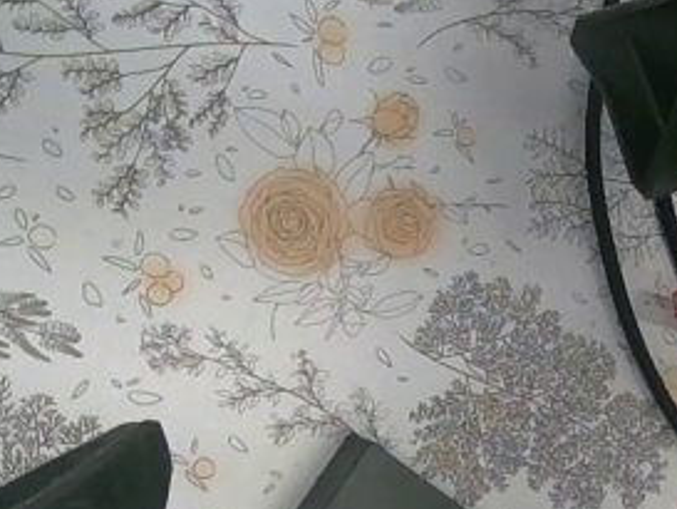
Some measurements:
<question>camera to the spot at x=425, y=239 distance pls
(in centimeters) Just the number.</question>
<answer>37.3</answer>
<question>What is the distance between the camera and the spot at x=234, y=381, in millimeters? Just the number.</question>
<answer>349</answer>
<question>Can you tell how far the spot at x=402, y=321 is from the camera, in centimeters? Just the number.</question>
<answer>36.8</answer>
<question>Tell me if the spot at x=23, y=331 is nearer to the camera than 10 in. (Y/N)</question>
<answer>N</answer>
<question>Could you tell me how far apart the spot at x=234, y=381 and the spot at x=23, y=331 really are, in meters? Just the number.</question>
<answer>0.071</answer>
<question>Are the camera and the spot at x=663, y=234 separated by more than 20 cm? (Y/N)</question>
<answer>Y</answer>
